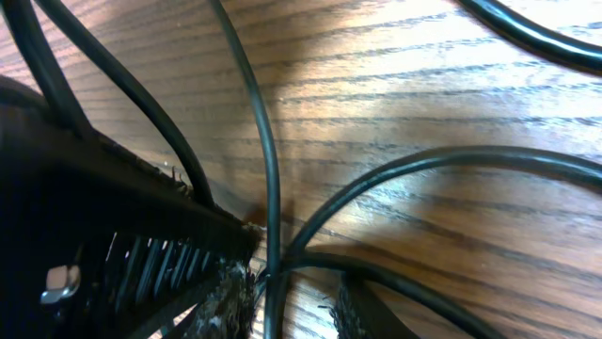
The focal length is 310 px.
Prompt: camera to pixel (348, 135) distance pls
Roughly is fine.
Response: 10 centimeters

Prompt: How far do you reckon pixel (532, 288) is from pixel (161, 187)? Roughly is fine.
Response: 9 centimeters

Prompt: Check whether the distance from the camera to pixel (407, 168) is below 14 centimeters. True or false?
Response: True

